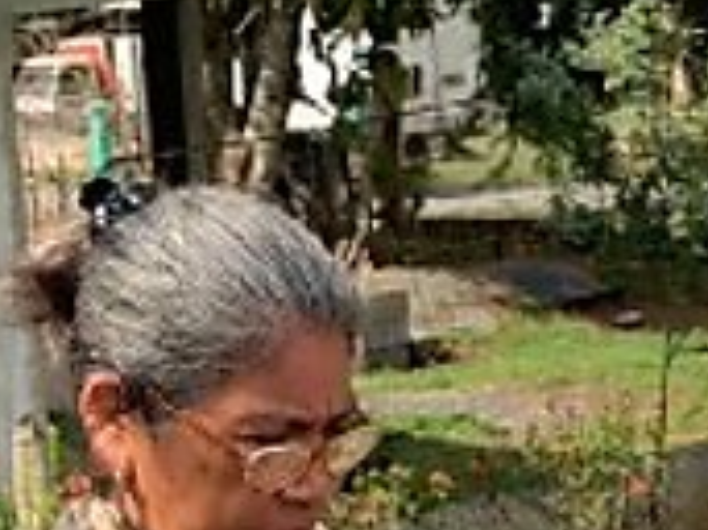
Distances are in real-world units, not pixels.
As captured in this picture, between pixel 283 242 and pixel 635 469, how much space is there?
607 centimetres

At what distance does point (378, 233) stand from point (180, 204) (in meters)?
14.2

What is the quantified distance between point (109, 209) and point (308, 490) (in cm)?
29

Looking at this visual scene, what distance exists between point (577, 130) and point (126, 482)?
7336 millimetres

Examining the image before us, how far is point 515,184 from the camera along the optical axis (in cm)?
1951

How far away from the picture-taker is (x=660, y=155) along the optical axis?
26.4ft

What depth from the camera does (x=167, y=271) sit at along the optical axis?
181cm

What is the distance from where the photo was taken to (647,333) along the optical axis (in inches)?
546

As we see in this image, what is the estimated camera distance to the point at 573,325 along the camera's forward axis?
1433 centimetres

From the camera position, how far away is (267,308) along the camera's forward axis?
5.92 ft

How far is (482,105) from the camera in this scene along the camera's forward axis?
13.6 meters

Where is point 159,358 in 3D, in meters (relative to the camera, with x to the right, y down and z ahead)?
(-0.16, 0.08, 1.81)

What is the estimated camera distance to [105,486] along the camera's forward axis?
1939 millimetres

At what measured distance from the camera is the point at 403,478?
24.2 ft

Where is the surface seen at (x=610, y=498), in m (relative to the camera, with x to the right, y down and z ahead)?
(0.90, 0.82, 7.67)

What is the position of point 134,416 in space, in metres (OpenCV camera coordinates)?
(-0.18, 0.13, 1.85)

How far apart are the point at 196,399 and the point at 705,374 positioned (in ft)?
33.2
